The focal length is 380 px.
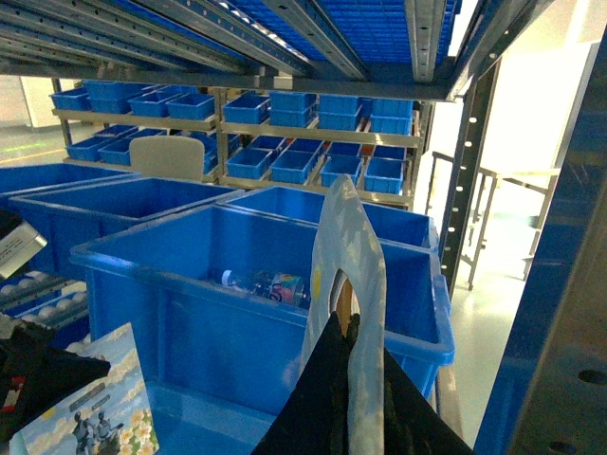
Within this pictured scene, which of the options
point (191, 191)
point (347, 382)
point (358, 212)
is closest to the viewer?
point (347, 382)

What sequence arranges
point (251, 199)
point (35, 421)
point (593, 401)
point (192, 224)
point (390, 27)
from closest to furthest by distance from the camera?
point (593, 401)
point (35, 421)
point (390, 27)
point (192, 224)
point (251, 199)

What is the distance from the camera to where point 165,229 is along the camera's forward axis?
2.122ft

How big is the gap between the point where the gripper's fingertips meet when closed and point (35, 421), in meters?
0.341

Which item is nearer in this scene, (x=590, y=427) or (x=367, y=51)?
(x=590, y=427)

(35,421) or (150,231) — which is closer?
(35,421)

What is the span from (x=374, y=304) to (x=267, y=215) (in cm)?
70.9

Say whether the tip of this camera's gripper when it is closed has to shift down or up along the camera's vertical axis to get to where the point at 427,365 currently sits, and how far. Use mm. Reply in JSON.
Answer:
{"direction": "down", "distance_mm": 112}

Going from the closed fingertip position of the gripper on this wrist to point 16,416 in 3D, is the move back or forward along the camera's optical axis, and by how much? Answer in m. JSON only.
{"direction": "forward", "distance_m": 0.128}

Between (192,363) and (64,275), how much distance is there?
1.747 feet

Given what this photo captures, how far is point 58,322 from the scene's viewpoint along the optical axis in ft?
2.325

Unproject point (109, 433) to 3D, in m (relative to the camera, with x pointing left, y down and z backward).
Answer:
(0.198, 0.199, -0.372)

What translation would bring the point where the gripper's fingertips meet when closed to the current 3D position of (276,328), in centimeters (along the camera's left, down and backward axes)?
(4.5, 8.2, -32.1)

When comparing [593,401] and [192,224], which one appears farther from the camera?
[192,224]

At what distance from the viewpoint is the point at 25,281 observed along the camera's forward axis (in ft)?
2.697

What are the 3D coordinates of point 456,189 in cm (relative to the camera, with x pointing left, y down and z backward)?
(-31.9, -9.8, -81.2)

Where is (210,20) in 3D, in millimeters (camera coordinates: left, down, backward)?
(143, -313, -546)

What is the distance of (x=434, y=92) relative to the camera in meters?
0.869

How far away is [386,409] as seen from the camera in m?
0.067

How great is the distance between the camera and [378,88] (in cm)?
91.9

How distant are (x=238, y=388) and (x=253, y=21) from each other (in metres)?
0.532

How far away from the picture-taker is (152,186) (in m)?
1.178

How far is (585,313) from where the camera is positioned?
0.186 metres

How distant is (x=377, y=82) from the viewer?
0.912 meters

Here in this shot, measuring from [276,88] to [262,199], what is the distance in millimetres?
288

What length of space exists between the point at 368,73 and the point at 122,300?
73.9 centimetres

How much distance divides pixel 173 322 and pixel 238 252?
1.095 ft
